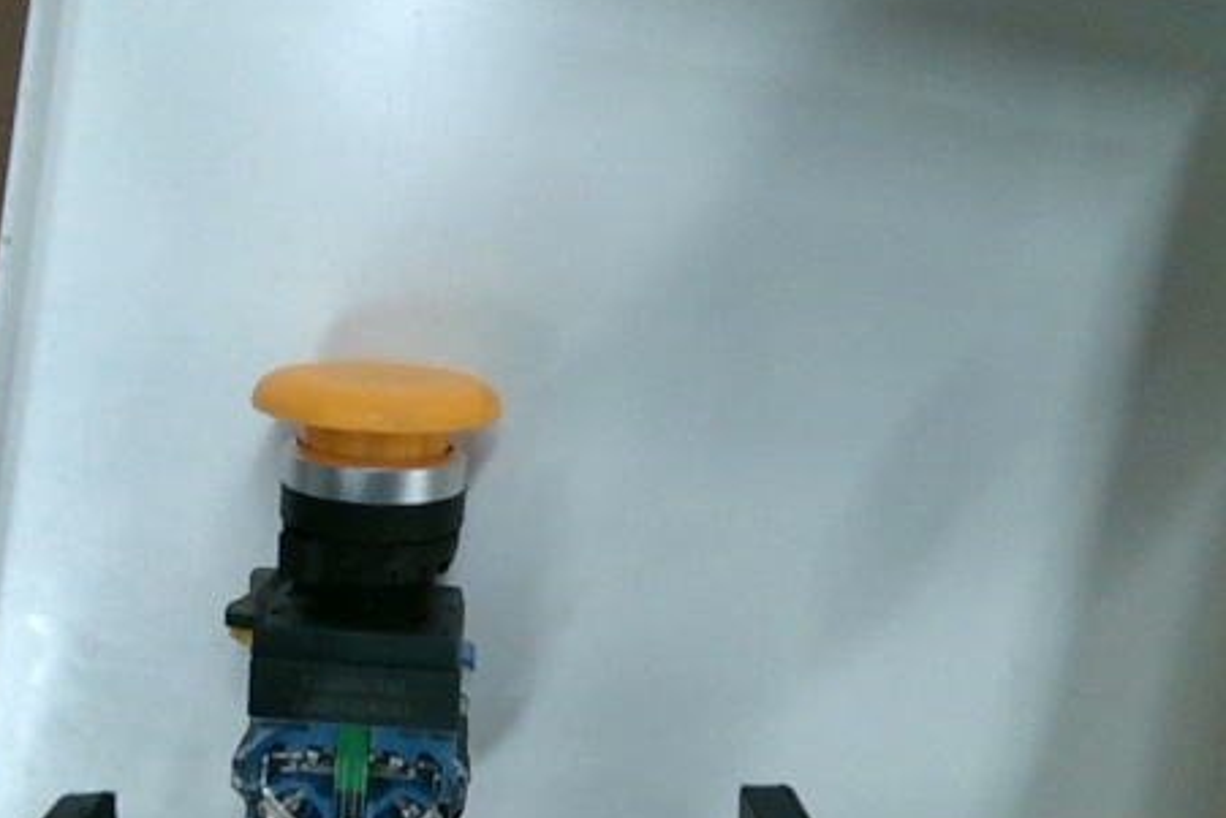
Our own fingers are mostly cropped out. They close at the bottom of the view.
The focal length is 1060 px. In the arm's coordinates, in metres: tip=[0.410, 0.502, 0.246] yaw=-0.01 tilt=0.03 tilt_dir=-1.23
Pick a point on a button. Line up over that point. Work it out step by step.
Button: at (365, 610)
Going straight down, the gripper lands at: (434, 751)
Gap right in the image ≈ -0.012 m
Gap up in the image ≈ 0.023 m
Image right, in the arm's axes = (cos(yaw), sin(yaw)) = (cos(-0.01), sin(-0.01)) = (1.000, -0.010)
Image up, in the arm's axes = (-sin(yaw), cos(yaw)) = (0.010, 1.000)
Move = gap right × image right + gap up × image up = -0.012 × (1.000, -0.010) + 0.023 × (0.010, 1.000) = (-0.012, 0.023) m
Goal = tip + move = (0.410, 0.502) + (-0.012, 0.023) = (0.398, 0.525) m
Length of the move = √((-0.012)² + 0.023²) = 0.026 m
Lined up before moving (within 0.02 m)? 0.026 ≥ 0.02, so no
